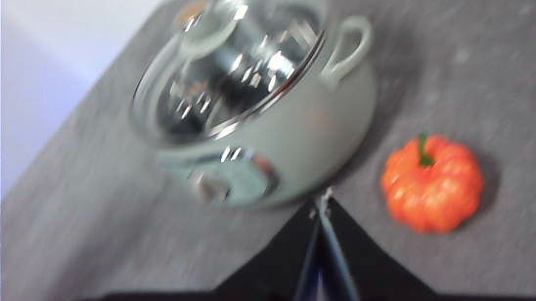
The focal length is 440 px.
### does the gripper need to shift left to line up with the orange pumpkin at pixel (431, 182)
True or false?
False.

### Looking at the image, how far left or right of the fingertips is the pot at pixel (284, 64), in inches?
Left: 1.8 inches.

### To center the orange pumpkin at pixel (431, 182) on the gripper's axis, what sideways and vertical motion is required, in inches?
Right: 3.5 inches and down: 3.9 inches.

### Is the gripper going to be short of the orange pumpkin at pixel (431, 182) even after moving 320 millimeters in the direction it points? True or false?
False.

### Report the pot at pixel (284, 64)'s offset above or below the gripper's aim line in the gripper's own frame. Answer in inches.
Down: 2.4 inches.

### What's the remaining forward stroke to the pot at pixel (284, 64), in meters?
0.430 meters.

